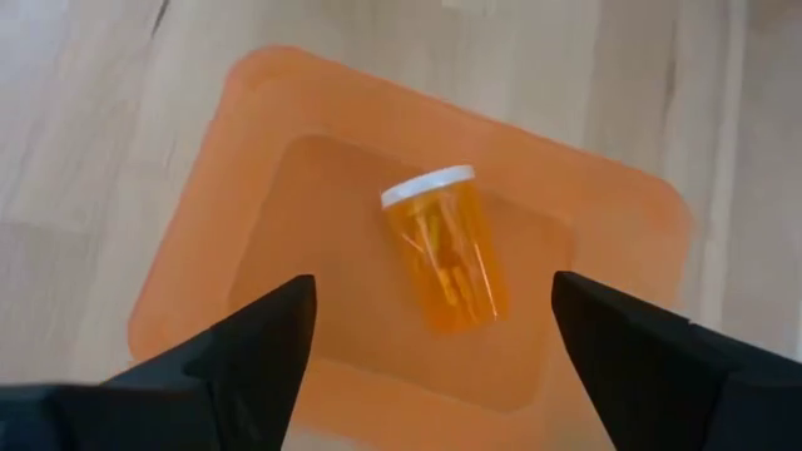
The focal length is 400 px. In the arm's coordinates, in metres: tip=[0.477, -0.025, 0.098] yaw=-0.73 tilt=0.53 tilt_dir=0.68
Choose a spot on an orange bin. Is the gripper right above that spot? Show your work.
Orange bin: at (323, 133)
Where the gripper would land: (404, 292)
Gap right in the picture ≈ -0.043 m
Gap up in the picture ≈ 0.082 m
Picture right, in the arm's axes = (cos(yaw), sin(yaw)) = (cos(-0.73), sin(-0.73)) = (0.745, -0.667)
Picture up, in the arm's axes = (-sin(yaw), cos(yaw)) = (0.667, 0.745)
Move = gap right * picture right + gap up * picture up = -0.043 * (0.745, -0.667) + 0.082 * (0.667, 0.745) = (0.023, 0.090) m
New position = tip + move = (0.477, -0.025) + (0.023, 0.090) = (0.500, 0.065) m
Length of the move = sqrt(0.023^2 + 0.090^2) = 0.093 m
Lined up (within 0.02 m)? 0.093 >= 0.02, so no
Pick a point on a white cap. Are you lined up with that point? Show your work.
White cap: at (455, 174)
Where the gripper would land: (404, 292)
Gap right in the picture ≈ 0.018 m
Gap up in the picture ≈ 0.051 m
Picture right, in the arm's axes = (cos(yaw), sin(yaw)) = (cos(-0.73), sin(-0.73)) = (0.745, -0.667)
Picture up, in the arm's axes = (-sin(yaw), cos(yaw)) = (0.667, 0.745)
Move = gap right * picture right + gap up * picture up = 0.018 * (0.745, -0.667) + 0.051 * (0.667, 0.745) = (0.047, 0.026) m
New position = tip + move = (0.477, -0.025) + (0.047, 0.026) = (0.524, 0.001) m
Length of the move = sqrt(0.047^2 + 0.026^2) = 0.054 m
Lined up (within 0.02 m)? 0.054 >= 0.02, so no
